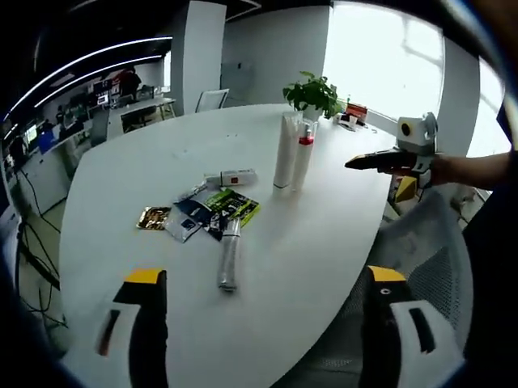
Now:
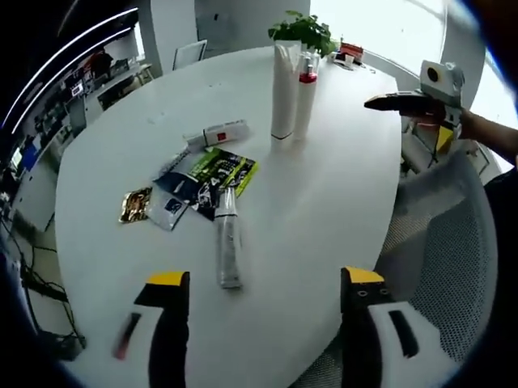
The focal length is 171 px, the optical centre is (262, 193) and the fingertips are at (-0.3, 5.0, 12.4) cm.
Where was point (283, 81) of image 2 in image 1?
[286, 142]
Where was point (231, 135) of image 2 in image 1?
[242, 180]
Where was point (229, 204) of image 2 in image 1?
[235, 229]
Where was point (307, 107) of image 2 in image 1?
[303, 165]
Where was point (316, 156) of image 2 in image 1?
[308, 204]
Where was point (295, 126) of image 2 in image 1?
[293, 179]
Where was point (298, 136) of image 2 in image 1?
[294, 187]
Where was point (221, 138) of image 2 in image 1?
[234, 182]
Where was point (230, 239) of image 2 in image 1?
[233, 252]
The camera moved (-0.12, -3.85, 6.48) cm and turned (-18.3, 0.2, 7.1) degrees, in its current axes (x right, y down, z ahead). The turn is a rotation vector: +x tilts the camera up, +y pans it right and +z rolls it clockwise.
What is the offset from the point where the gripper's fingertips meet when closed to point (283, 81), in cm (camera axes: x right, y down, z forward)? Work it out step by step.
Match in image 1: (286, 142)
Lens distortion: too large to triangulate
Estimated depth ≈ 18.4 cm
Right of the camera ≈ 2.8 cm
Down from the camera ≈ -14.4 cm
From the fingertips = (right, down, depth) - fingertips = (2.8, -14.4, 18.4) - (-0.3, 5.0, 12.4) = (3.1, -19.4, 6.0) cm
Between the fingers? no
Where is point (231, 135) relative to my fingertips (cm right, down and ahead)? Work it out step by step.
Match in image 1: (242, 180)
Lens distortion: too large to triangulate
Estimated depth ≈ 30.3 cm
Right of the camera ≈ -5.8 cm
Down from the camera ≈ -10.8 cm
From the fingertips = (right, down, depth) - fingertips = (-5.8, -10.8, 30.3) - (-0.3, 5.0, 12.4) = (-5.5, -15.8, 17.9) cm
Between the fingers? no
